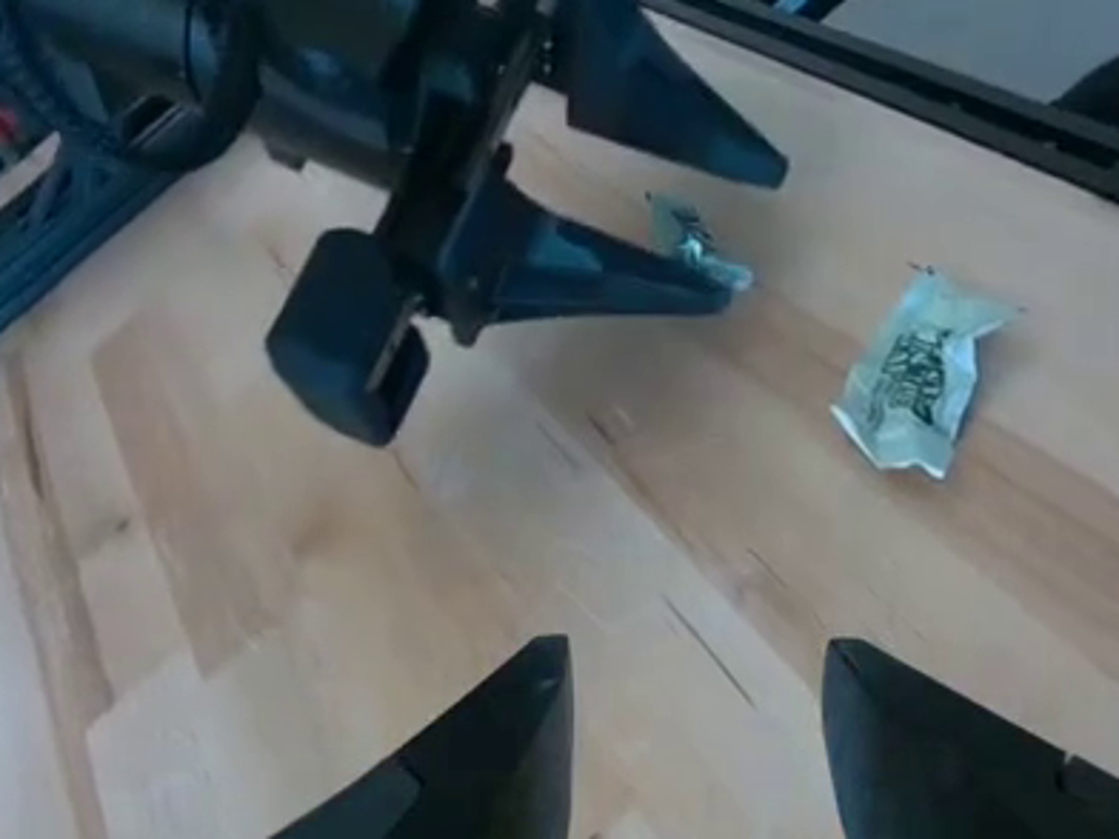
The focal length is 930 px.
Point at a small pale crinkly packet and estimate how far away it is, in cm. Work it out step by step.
Location: (909, 389)
Endpoints: (865, 351), (970, 397)
Span in the image = √((970 − 865)² + (397 − 351)²) = 115 px
Physical span ≈ 2.9 cm
Depth = focal length × physical span ÷ span in the image = 930 × 2.9 ÷ 115 = 23.5 cm
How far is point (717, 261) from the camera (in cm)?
26.3
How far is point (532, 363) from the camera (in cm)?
28.9
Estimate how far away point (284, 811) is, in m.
0.24
